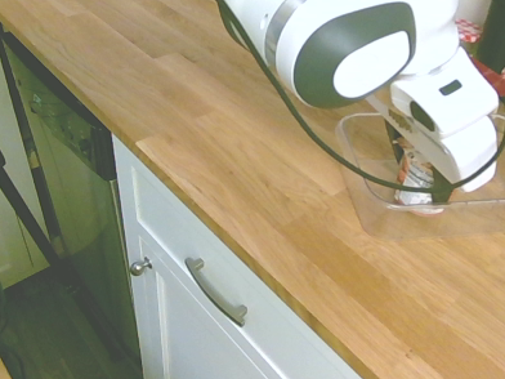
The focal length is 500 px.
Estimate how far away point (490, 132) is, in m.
0.454
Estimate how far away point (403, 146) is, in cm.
61.5
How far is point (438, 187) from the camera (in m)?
0.558
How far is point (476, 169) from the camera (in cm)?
46.6
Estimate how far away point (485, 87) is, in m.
0.447
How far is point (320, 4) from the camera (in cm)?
37.8
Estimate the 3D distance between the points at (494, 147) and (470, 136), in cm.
2.9
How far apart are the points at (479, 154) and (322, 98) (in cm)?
16.6
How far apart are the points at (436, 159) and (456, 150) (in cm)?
6.0
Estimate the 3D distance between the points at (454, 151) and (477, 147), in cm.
2.3
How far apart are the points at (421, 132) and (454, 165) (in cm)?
5.7
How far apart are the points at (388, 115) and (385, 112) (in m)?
0.005
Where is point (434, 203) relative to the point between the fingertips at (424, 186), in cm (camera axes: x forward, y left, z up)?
-3.6, -0.2, -1.6
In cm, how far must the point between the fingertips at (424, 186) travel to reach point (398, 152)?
5.4
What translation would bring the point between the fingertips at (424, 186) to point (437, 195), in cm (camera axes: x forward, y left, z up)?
-5.6, 0.1, -0.5
